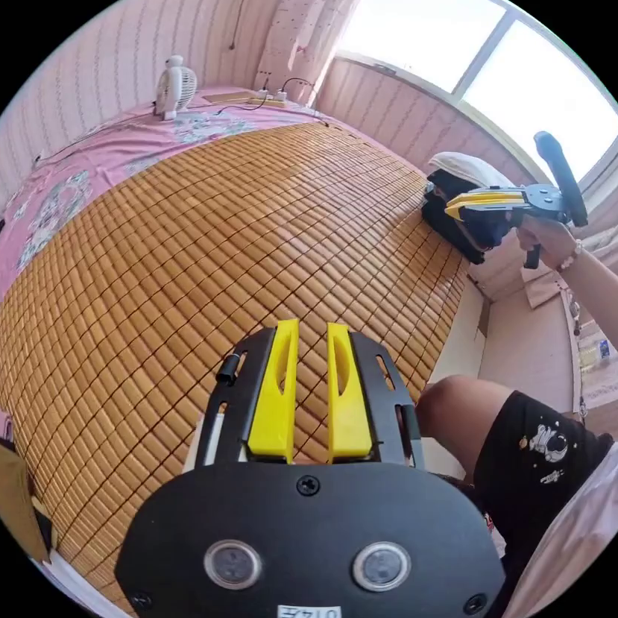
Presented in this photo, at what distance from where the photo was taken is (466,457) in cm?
26.1

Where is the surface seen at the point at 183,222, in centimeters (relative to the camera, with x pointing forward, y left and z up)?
(36.8, 25.5, 17.9)

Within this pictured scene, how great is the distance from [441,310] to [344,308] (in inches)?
9.91

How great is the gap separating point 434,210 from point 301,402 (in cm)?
62.9

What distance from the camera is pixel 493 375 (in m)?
1.01

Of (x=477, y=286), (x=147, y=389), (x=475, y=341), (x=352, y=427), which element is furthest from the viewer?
(x=477, y=286)

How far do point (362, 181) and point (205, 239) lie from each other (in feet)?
1.66

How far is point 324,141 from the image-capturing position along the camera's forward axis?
2.239ft

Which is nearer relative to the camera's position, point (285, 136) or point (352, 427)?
point (352, 427)

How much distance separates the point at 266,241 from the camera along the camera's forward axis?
0.39m

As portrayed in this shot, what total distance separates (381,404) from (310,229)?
41.3 cm

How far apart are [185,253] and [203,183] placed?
0.760 feet

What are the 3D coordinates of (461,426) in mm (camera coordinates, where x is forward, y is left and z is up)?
(293, -288, -218)

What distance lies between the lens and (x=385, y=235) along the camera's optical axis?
1.586 feet

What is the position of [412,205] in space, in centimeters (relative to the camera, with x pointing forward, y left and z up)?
(60.4, -34.0, 34.9)

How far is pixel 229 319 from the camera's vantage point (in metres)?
0.31

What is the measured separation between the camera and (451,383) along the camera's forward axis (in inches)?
14.37

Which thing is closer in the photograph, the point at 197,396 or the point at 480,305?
the point at 197,396

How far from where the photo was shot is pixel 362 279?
40.2 centimetres

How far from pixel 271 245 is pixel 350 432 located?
0.37m

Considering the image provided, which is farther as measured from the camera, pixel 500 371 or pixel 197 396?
pixel 500 371

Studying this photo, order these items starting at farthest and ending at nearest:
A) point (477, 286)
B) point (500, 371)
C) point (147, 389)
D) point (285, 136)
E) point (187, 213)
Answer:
point (477, 286)
point (500, 371)
point (285, 136)
point (187, 213)
point (147, 389)

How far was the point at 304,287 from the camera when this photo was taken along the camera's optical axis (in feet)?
1.19
